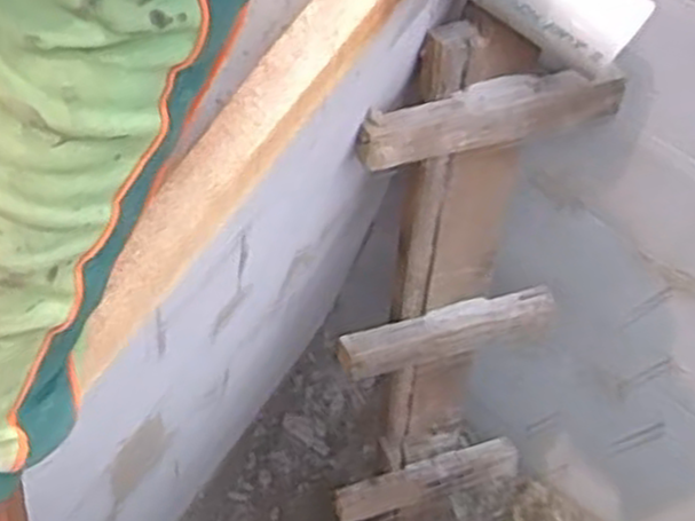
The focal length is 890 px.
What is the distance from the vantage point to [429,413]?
4.667 ft

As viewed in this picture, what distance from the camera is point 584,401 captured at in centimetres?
172.0

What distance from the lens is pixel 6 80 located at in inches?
10.87

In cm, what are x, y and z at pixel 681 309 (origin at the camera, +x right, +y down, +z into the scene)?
(45.5, 6.7, 134.8)

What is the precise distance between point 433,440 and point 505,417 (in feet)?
1.282

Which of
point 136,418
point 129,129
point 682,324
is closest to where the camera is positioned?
point 129,129

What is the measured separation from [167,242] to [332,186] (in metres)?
0.552

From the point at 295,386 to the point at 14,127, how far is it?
1.829 meters

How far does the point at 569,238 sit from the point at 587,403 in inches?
19.17

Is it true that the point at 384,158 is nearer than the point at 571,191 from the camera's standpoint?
Yes

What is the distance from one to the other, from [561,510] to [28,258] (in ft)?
6.340

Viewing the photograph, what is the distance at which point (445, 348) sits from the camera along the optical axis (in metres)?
1.247

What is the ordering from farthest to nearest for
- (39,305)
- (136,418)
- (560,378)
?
(560,378), (136,418), (39,305)

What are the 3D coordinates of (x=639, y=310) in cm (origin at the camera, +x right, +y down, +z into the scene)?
(41.7, 7.2, 140.4)

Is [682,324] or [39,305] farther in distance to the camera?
[682,324]

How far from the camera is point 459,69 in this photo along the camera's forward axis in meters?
0.981

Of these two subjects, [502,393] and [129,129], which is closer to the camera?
[129,129]

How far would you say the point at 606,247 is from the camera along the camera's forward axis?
1.328 m

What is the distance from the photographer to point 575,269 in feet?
4.576

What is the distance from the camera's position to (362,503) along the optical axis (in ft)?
4.760

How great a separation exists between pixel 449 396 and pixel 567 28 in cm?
70.1

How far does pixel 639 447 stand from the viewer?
5.649ft

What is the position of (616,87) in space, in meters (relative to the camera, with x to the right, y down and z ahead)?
(0.285, -0.189, 1.032)
